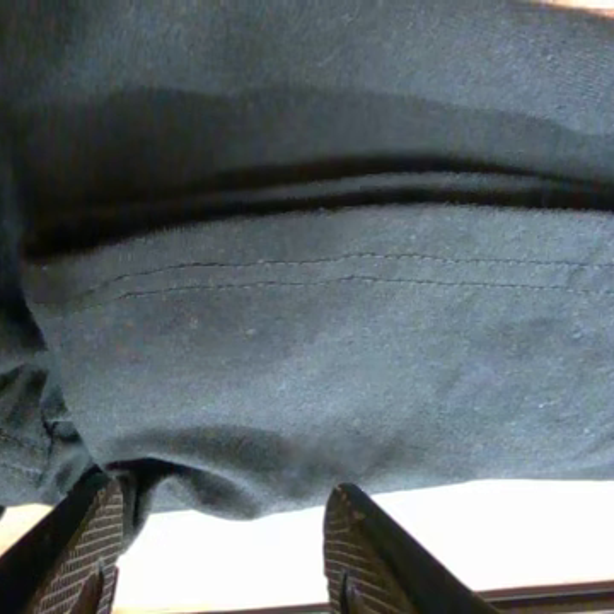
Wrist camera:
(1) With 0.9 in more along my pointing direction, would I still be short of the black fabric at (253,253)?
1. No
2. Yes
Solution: 2.
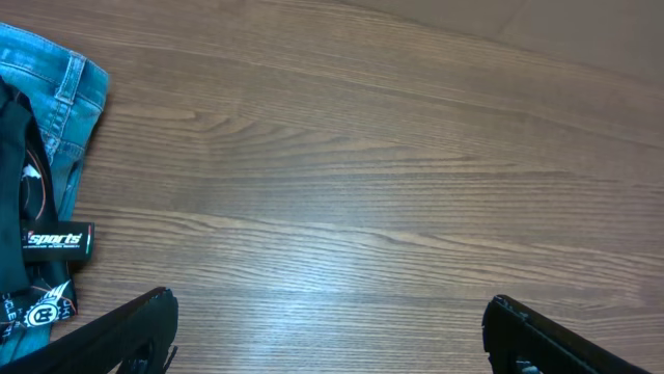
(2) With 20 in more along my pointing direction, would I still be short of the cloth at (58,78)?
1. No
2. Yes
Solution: 1.
